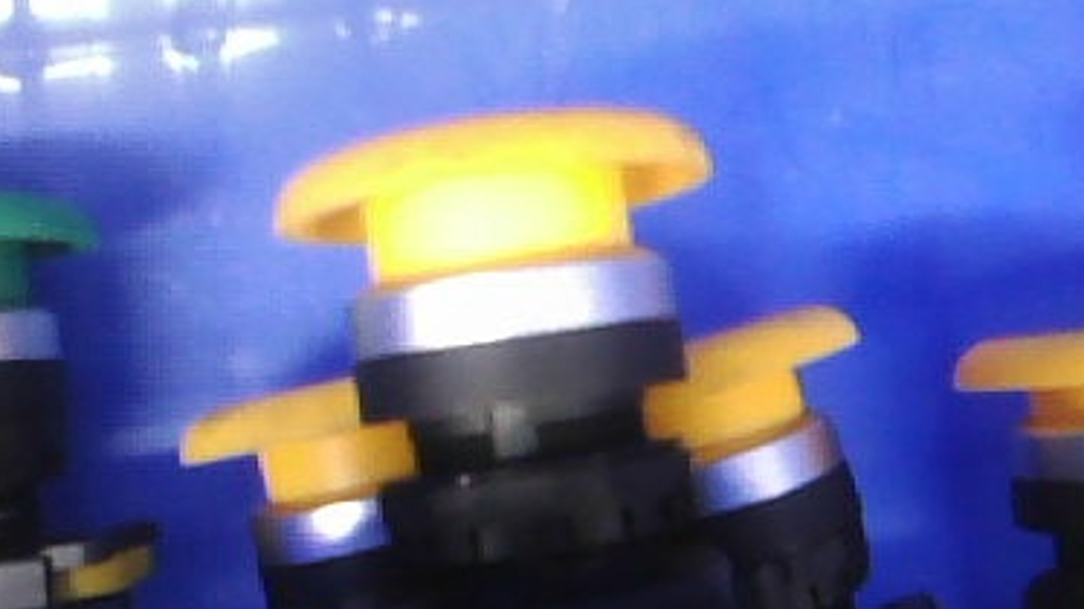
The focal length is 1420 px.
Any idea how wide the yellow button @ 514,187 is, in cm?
1.2 centimetres.
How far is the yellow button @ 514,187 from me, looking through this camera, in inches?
4.7 inches.
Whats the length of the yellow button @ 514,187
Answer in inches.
1.5 inches.
